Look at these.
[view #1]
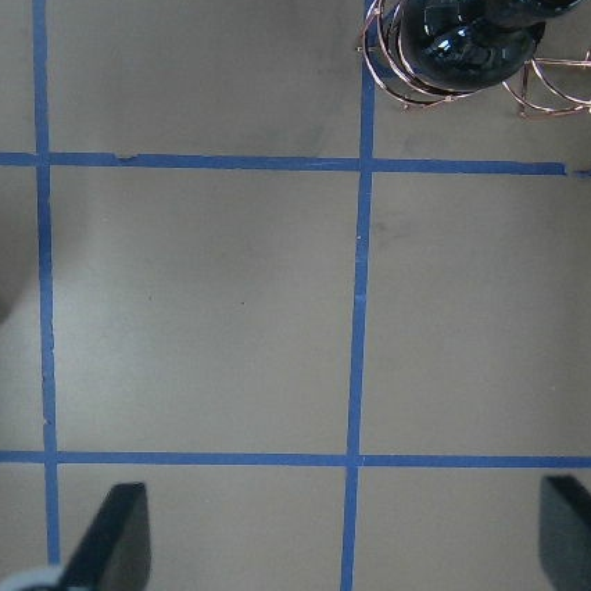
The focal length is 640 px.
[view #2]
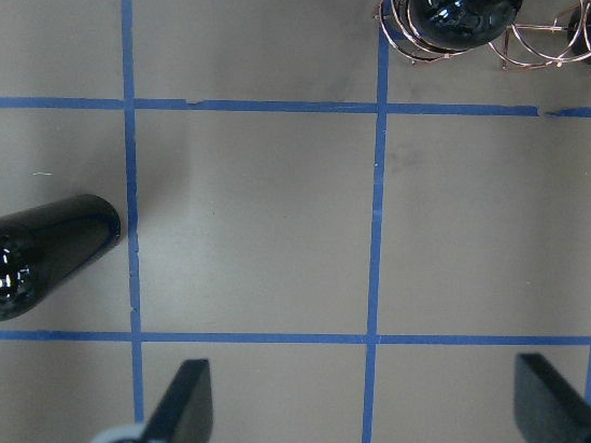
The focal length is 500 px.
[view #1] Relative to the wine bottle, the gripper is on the left.
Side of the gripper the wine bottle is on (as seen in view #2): left
